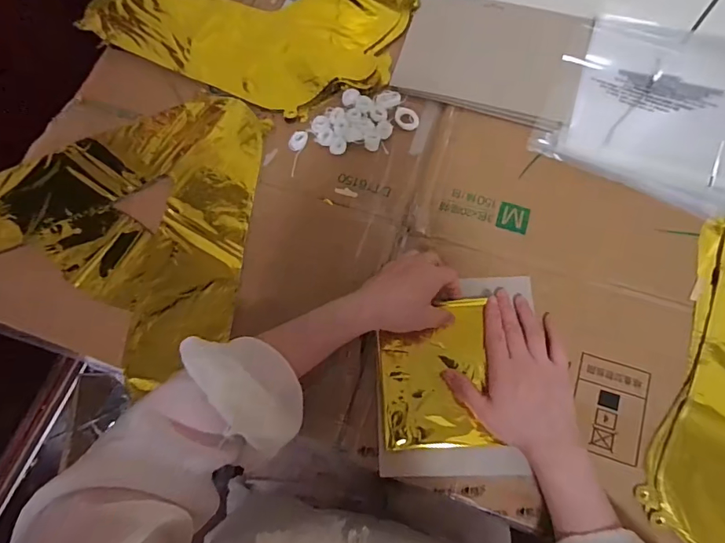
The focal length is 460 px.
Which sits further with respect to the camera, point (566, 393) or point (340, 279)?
point (340, 279)

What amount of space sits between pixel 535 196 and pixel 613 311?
0.150 meters

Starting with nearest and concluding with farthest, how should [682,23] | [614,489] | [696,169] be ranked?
[614,489]
[696,169]
[682,23]

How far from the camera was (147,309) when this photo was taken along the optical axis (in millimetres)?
504

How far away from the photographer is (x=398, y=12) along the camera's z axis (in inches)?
24.28

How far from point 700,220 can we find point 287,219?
45.6 cm

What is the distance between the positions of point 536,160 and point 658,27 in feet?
0.805

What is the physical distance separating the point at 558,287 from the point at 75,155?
0.598m

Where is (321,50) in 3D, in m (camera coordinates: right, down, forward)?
(-0.054, -0.291, 0.601)

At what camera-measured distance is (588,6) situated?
590 mm

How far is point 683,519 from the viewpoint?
41.4cm

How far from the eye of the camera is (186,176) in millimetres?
546

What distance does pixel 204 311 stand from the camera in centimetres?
50.2

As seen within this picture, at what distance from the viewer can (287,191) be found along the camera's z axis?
537mm

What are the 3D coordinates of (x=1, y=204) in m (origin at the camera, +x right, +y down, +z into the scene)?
(-0.448, -0.083, 0.564)

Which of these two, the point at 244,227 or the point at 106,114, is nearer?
the point at 244,227

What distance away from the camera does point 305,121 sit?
1.871ft

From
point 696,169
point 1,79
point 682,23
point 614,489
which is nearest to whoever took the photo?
point 614,489

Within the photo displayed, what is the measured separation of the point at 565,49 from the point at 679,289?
0.332 metres

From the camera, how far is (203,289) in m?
0.507

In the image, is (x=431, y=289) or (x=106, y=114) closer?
(x=431, y=289)

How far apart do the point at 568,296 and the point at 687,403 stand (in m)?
0.145

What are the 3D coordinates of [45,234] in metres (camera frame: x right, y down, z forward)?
(-0.380, -0.045, 0.546)
